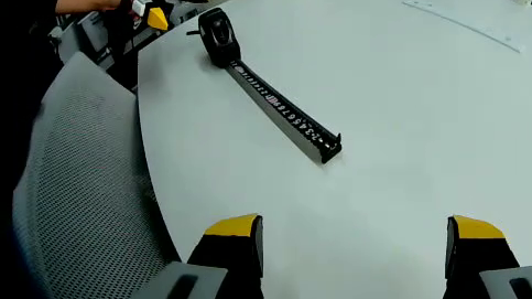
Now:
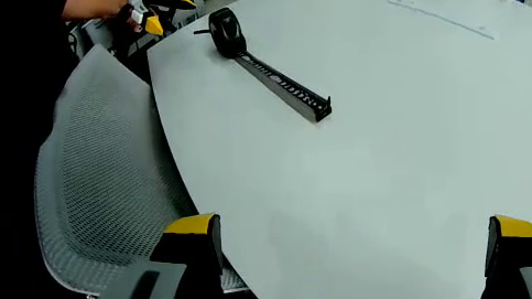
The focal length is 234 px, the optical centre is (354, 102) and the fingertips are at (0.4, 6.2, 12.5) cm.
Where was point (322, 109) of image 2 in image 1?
[330, 148]
